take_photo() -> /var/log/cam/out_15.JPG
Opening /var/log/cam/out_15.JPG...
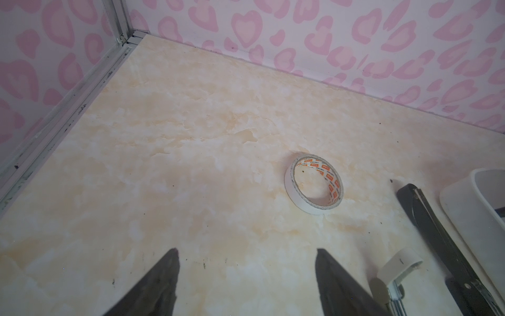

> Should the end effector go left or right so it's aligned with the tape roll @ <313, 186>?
Right.
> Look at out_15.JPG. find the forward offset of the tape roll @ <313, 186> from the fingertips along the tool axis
19 cm.
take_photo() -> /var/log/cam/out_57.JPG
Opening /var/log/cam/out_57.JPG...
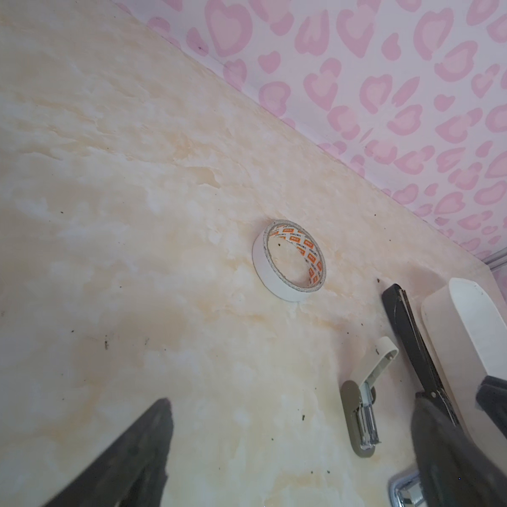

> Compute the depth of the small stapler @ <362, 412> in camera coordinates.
29 cm.
